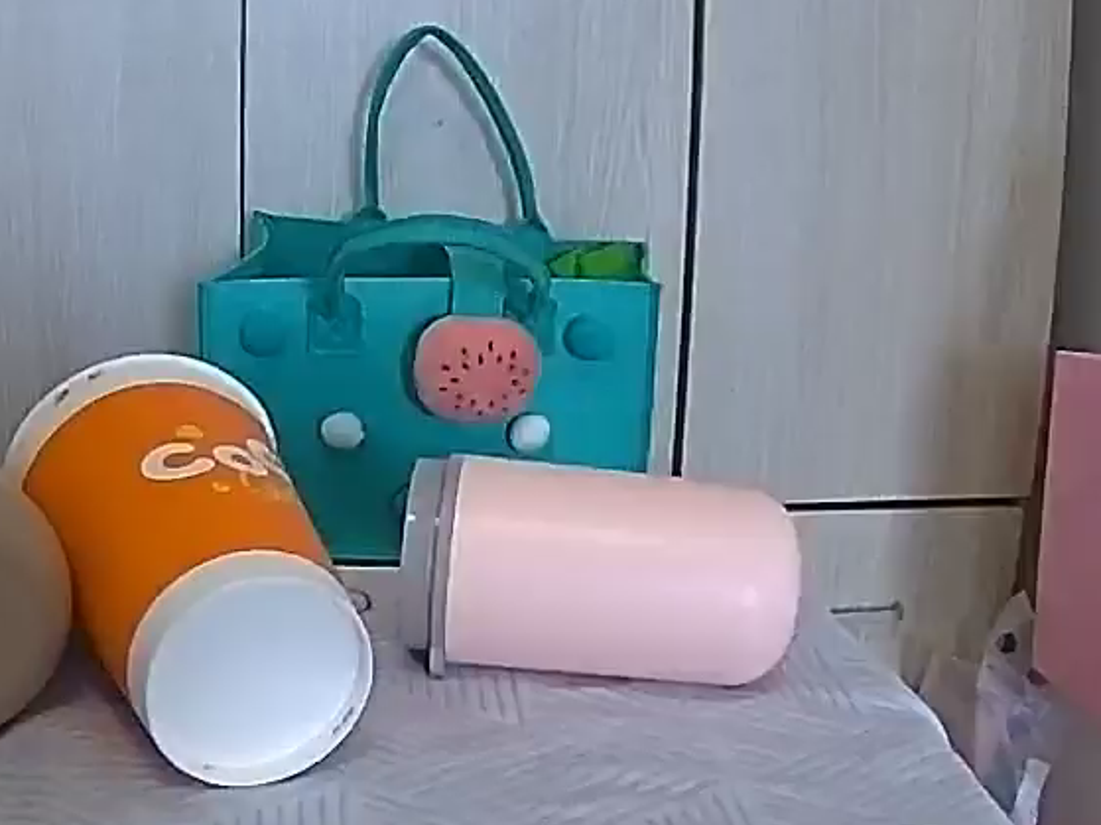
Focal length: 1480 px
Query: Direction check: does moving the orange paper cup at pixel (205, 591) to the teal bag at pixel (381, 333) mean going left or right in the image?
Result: Right
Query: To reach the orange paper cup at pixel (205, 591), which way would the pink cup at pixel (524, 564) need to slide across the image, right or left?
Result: Left
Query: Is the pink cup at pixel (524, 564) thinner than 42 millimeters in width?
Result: No
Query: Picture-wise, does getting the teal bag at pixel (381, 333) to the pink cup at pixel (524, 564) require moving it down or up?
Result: Down
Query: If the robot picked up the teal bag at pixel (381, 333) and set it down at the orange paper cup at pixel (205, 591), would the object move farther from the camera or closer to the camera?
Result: Closer
